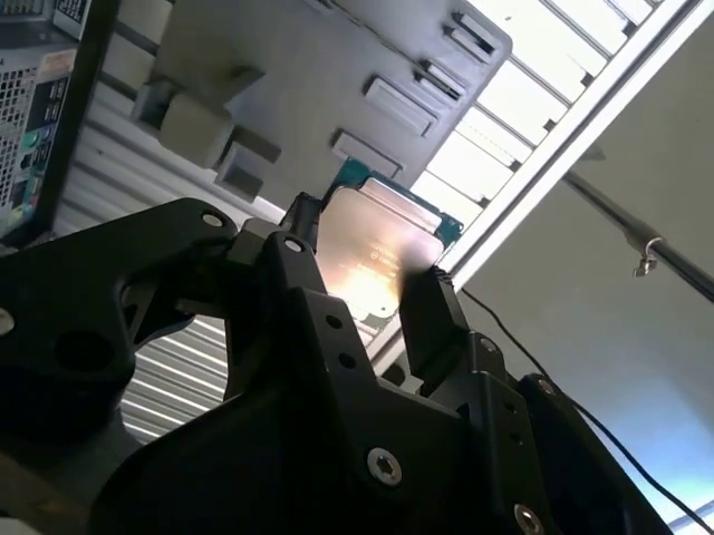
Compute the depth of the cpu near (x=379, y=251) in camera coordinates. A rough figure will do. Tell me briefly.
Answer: 15 cm or so.
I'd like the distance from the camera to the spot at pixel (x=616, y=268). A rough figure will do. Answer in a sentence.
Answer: It's roughly 139 cm from the lens.
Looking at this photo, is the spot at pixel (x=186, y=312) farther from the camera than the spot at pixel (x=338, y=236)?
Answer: no
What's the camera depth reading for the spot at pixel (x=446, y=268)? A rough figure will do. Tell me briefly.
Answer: About 42 cm from the camera.
